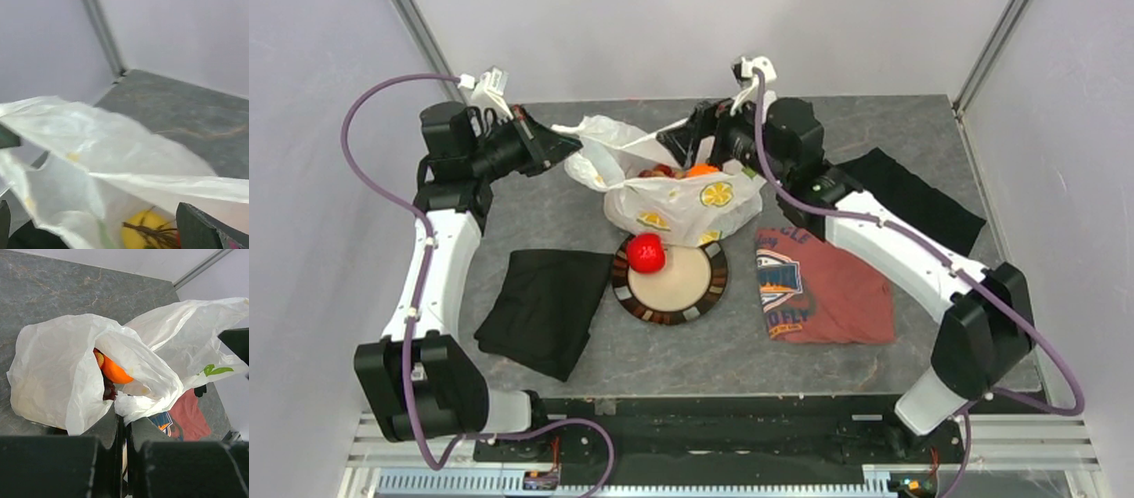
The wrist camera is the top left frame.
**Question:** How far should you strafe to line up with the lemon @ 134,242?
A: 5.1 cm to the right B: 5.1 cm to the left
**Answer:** A

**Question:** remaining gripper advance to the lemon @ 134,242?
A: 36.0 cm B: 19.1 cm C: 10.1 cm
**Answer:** C

